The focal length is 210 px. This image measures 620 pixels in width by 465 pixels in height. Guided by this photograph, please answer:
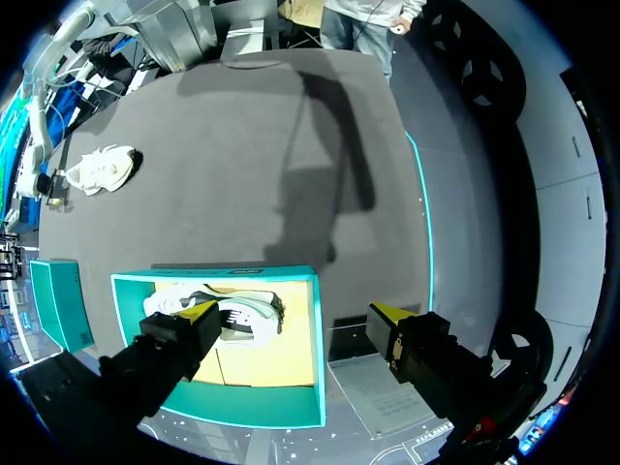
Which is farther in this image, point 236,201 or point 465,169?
point 465,169

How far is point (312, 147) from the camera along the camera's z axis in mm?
417

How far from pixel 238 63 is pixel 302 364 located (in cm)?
80.3

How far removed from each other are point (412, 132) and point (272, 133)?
4.568ft

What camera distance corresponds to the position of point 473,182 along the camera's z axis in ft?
4.246

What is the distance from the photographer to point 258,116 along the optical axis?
0.416 meters

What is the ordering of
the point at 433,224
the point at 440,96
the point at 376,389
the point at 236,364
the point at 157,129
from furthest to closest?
the point at 440,96 > the point at 433,224 > the point at 157,129 > the point at 236,364 > the point at 376,389

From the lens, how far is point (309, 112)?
42.3 centimetres

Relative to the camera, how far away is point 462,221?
4.136ft

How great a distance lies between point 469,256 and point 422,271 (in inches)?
52.92

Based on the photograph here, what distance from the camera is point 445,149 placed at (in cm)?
130.7

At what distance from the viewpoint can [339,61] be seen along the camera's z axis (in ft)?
1.445

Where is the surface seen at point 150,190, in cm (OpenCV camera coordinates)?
(-37.4, -10.2, 39.2)

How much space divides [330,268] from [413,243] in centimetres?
20.1

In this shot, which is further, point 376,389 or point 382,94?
point 382,94

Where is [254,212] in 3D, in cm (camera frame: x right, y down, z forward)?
(-9.9, -3.9, 40.2)

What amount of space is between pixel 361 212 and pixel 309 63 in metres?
0.448

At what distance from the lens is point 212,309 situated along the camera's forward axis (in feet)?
0.318

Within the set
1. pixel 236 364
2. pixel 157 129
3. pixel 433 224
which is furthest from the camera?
pixel 433 224

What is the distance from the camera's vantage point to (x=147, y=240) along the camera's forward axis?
1.260 feet

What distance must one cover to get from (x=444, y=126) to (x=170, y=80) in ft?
6.464

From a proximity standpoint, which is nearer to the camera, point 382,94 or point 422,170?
point 382,94

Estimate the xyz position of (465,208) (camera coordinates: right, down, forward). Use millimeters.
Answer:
(1308, -188, 1270)
